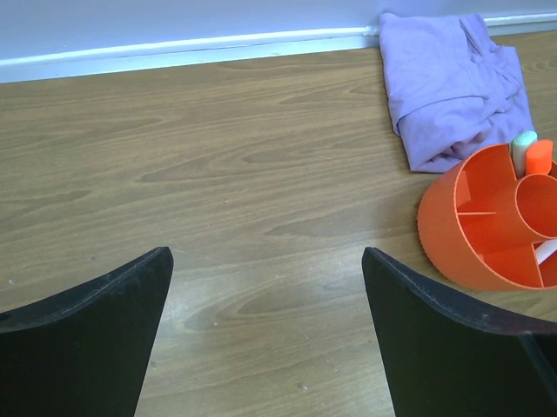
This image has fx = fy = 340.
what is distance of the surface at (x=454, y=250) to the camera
335 millimetres
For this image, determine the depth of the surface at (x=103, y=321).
94 millimetres
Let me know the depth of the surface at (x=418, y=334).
92 millimetres
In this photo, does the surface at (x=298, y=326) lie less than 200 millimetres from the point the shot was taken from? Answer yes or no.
No
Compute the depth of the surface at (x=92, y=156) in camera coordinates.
384 millimetres
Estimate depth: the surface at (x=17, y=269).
343 millimetres
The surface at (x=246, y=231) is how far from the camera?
385 millimetres
